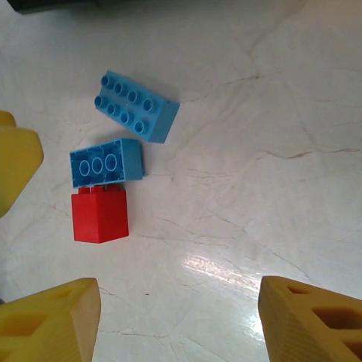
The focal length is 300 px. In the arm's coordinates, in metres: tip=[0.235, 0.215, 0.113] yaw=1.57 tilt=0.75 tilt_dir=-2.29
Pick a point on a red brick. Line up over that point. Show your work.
Red brick: at (100, 215)
Going straight down, the gripper lands at: (275, 241)
Gap right in the picture ≈ -0.123 m
Gap up in the picture ≈ 0.012 m
Picture right, in the arm's axes = (cos(yaw), sin(yaw)) = (cos(1.57), sin(1.57)) = (0.001, 1.000)
Picture up, in the arm's axes = (-sin(yaw), cos(yaw)) = (-1.000, 0.001)
Move = gap right · picture right + gap up · picture up = -0.123 · (0.001, 1.000) + 0.012 · (-1.000, 0.001) = (-0.012, -0.123) m
Goal = tip + move = (0.235, 0.215) + (-0.012, -0.123) = (0.223, 0.092) m
Distance to move = √((-0.012)² + (-0.123)²) = 0.124 m
Lined up to begin with (within 0.02 m)? 0.124 ≥ 0.02, so no
